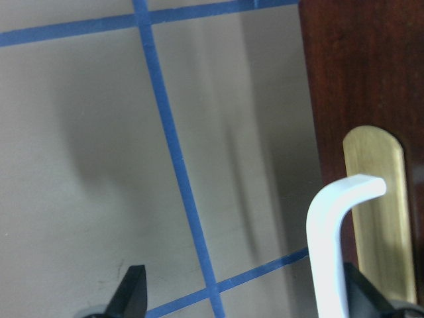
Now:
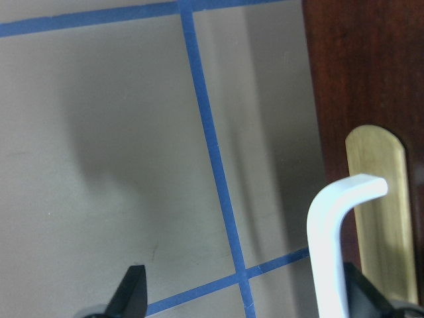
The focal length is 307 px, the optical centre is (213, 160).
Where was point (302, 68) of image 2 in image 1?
[268, 78]
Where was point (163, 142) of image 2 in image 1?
[125, 157]
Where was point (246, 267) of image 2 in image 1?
[217, 281]
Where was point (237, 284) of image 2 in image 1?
[208, 299]
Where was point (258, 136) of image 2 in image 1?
[224, 148]
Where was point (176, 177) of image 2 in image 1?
[140, 193]
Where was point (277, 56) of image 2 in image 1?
[241, 67]
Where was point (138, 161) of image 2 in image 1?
[99, 177]
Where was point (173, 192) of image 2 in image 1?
[137, 208]
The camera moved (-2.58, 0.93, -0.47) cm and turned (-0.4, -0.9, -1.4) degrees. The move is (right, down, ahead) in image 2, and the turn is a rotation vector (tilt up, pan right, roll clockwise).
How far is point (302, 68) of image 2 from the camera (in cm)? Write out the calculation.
Same point in image 1: (268, 78)
Lens distortion: small
Corrected for the turn = (268, 78) rotated by (0.4, 0.9, 1.4) degrees = (275, 77)
Disparity in x = 275 − 302 = -27 px
Pixels from centre = 275 − 213 = 62 px
Depth = (focal length × move right − pixels from centre × move ahead) / disparity = (307 × (-2.58) − 62 × (-0.47)) / (-27) = (-792.06 − (-29.14)) / (-27) = -762.92 / (-27) = 28.3 cm
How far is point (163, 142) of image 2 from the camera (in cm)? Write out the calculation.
Same point in image 1: (125, 157)
Lens distortion: small
Corrected for the turn = (125, 157) rotated by (0.4, 0.9, 1.4) degrees = (130, 153)
Disparity in x = 130 − 163 = -33 px
Pixels from centre = 130 − 213 = -83 px
Depth = (focal length × move right − pixels from centre × move ahead) / disparity = (307 × (-2.58) − (-83) × (-0.47)) / (-33) = (-792.06 − 39.01) / (-33) = -831.07 / (-33) = 25.2 cm
